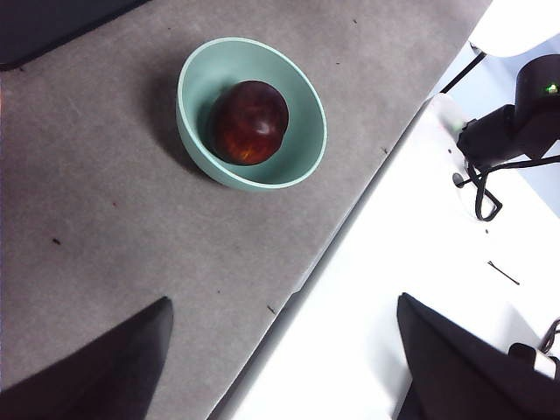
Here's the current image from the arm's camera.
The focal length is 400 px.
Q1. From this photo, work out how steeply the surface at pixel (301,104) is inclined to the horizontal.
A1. ~73°

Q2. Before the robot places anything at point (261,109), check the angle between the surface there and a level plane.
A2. ~14°

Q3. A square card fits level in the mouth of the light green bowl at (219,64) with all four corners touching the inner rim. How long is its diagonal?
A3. ~114 millimeters

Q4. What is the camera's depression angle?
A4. ~57°

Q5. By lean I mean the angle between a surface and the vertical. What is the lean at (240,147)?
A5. ~18°

